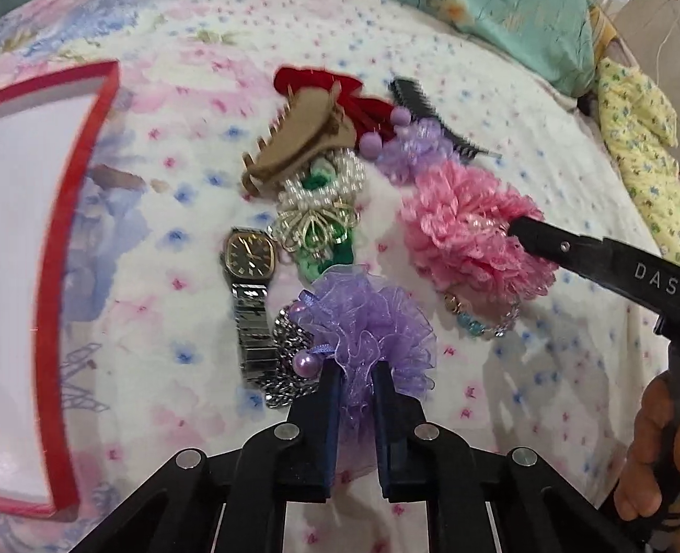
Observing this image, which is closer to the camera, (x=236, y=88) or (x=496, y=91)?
(x=236, y=88)

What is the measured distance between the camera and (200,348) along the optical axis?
0.143 metres

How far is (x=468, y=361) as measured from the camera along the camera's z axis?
168 mm

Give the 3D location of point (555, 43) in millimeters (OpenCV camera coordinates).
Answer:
(507, -571, 489)

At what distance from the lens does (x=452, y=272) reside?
0.545 feet

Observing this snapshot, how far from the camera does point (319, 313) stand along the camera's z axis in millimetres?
122

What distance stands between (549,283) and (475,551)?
6.52 inches

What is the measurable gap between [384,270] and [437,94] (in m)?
0.244

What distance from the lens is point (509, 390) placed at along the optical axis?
0.528 ft

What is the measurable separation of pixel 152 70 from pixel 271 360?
0.263m

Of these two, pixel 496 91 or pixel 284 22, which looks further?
pixel 496 91

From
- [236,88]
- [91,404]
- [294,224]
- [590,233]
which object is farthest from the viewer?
[590,233]

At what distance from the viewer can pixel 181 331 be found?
0.142 metres

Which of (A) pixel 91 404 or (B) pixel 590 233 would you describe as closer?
(A) pixel 91 404

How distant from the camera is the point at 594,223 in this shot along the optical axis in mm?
282

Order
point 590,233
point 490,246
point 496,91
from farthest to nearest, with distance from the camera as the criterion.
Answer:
point 496,91, point 590,233, point 490,246

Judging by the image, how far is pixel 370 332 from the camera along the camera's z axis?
11.9 centimetres

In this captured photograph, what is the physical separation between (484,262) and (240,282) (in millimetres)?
129

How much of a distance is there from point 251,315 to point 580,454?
23.1 cm

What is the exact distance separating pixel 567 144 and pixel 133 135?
55.7cm

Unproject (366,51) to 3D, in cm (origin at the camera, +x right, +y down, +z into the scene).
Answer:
(2.8, -27.0, 31.8)

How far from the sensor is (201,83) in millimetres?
215

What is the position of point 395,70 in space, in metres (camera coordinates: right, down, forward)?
(0.061, -0.234, 0.309)
